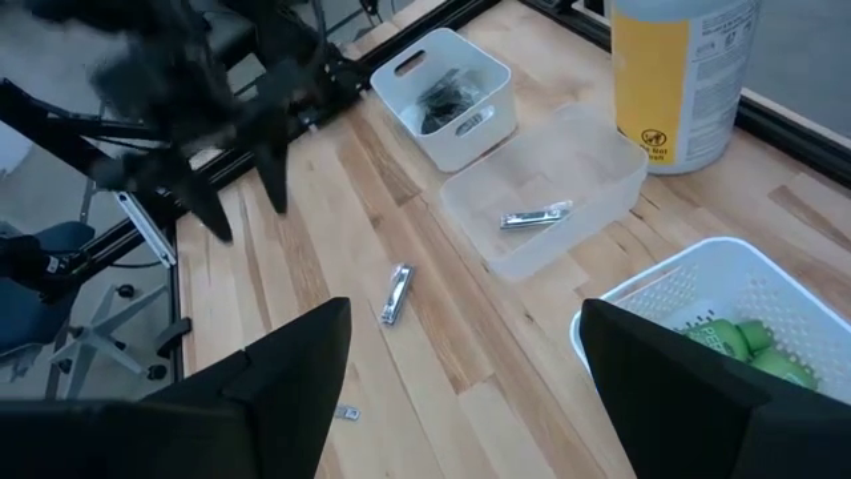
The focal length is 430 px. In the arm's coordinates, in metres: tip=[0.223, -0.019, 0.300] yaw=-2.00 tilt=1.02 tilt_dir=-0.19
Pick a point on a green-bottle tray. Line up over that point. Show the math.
Green-bottle tray: pixel (720, 331)
Going straight down, the gripper lands at: (580, 473)
Gap right in the picture ≈ 0.126 m
Gap up in the picture ≈ 0.088 m
Picture right, in the arm's axes = (cos(yaw), sin(yaw)) = (cos(-2.00), sin(-2.00)) = (-0.416, -0.909)
Picture up, in the arm's axes = (-sin(yaw), cos(yaw)) = (0.909, -0.416)
Move = gap right · picture right + gap up · picture up = 0.126 · (-0.416, -0.909) + 0.088 · (0.909, -0.416) = (0.028, -0.151) m
New position = tip + move = (0.223, -0.019) + (0.028, -0.151) = (0.251, -0.170) m
Distance to move = √(0.028² + (-0.151)²) = 0.154 m
Lined up already (within 0.02 m)? 0.154 ≥ 0.02, so no
